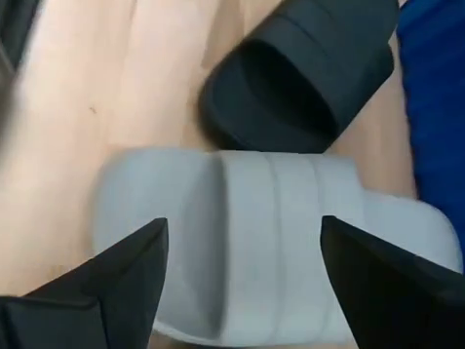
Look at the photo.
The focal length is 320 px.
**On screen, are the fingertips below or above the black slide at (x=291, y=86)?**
The fingertips appear below the black slide at (x=291, y=86) in the camera image.

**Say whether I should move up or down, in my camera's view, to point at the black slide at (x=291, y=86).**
In the picture, up.

